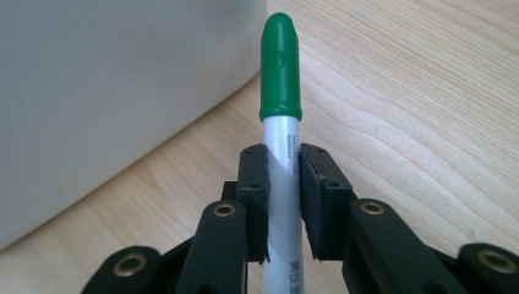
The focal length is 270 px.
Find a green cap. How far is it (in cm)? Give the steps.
Location: (279, 50)
Opposite edges: (260, 67), (297, 65)
Size in pixels = √((297 − 260)² + (67 − 65)²) = 37 px
True size ≈ 1.5 cm
Depth = focal length × true size / size in pixels = 270 × 1.5 / 37 = 10.9 cm
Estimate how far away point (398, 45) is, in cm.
17.7
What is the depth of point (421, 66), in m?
0.172
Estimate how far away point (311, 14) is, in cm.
19.0
